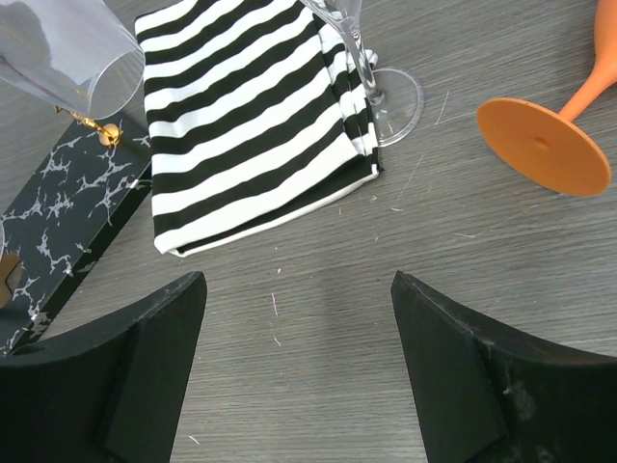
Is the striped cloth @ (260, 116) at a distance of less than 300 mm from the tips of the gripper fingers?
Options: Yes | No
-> Yes
